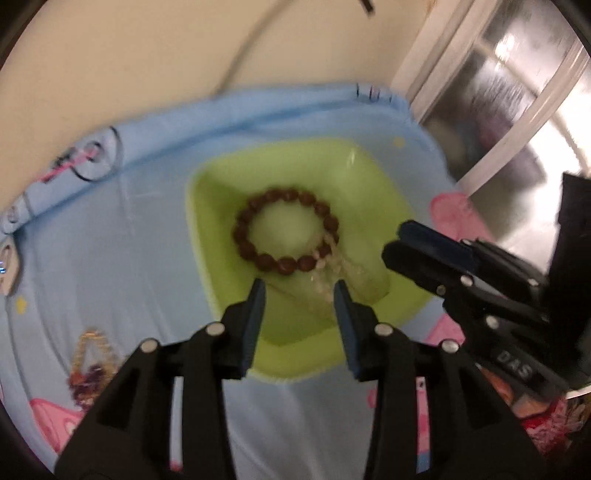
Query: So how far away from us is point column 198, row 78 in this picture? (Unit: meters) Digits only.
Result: 0.204
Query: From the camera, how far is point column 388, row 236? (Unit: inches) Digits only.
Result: 8.1
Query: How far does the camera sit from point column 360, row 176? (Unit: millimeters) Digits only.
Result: 215
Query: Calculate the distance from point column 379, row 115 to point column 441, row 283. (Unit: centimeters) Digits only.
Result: 33.3
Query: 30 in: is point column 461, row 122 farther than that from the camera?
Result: no
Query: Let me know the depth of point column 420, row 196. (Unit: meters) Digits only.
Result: 0.279
